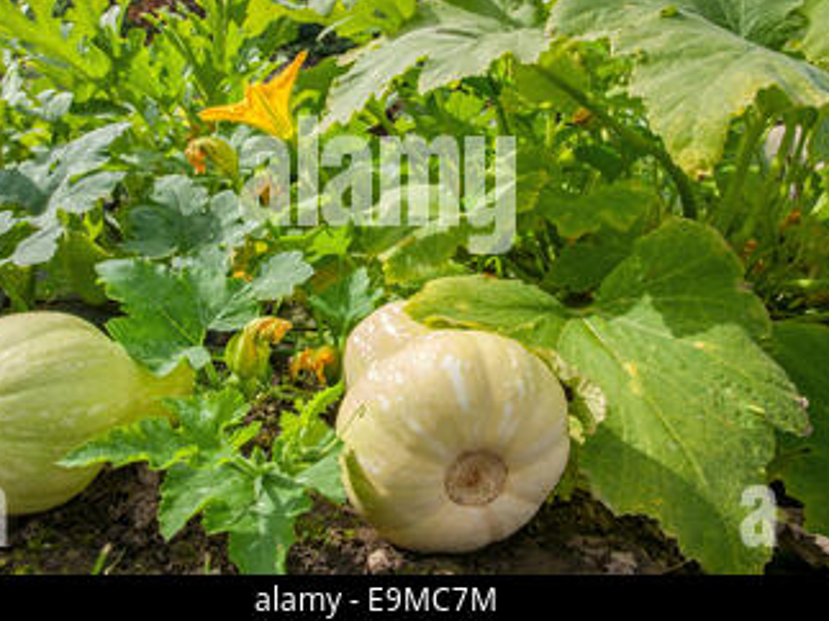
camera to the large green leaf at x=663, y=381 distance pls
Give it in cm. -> 58.5
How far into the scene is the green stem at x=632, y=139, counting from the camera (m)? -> 0.745
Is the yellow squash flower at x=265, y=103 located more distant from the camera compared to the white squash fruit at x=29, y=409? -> yes
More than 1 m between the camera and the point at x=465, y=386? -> no
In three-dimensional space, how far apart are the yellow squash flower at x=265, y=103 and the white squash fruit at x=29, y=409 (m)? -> 0.357
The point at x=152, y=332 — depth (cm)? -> 62.0
